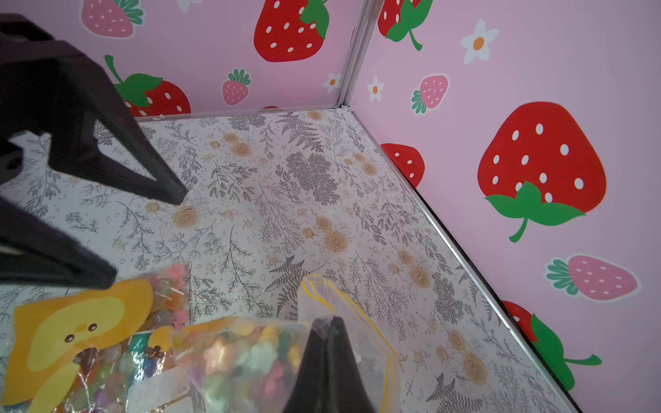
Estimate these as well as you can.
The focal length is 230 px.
### Work out how far point x=562, y=192 is from the camera's viewpoint. A rough figure will do.
361 mm

### quick q: point x=585, y=253 under 700 mm from the cam?
yes

### Does point x=598, y=34 lie farther from the camera than point x=497, y=86?
no

### camera to point x=125, y=65 distance pls
A rough figure will do.
461 mm

### What's the z-distance of point x=556, y=172 from the camera? A rough figure will do.
363 mm

### So how far is point x=530, y=265 from point x=562, y=192? A rough figure will do.
133 mm

